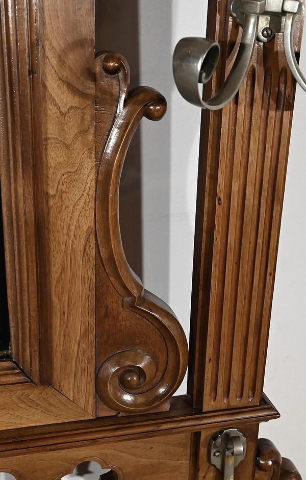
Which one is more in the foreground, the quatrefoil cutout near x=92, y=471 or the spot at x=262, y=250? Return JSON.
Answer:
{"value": "spot at x=262, y=250"}
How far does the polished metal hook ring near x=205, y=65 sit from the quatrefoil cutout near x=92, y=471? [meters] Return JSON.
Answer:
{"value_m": 0.531}
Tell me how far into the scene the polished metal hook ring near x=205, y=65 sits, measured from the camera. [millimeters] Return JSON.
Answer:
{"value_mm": 622}
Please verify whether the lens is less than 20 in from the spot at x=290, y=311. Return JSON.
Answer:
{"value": false}
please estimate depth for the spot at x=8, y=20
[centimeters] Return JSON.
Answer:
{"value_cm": 64.7}
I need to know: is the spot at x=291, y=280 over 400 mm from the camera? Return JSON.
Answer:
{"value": true}
